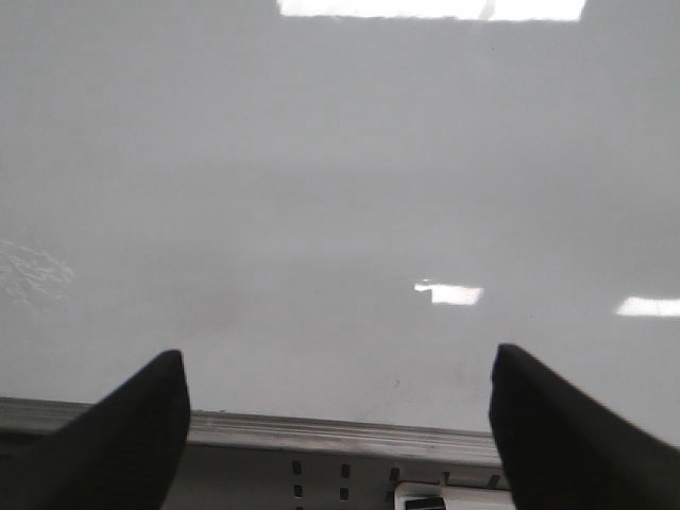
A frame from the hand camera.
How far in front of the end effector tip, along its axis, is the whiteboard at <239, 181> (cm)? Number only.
20.5
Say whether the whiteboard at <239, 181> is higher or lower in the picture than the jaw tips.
Higher
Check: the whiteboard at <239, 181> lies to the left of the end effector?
Yes
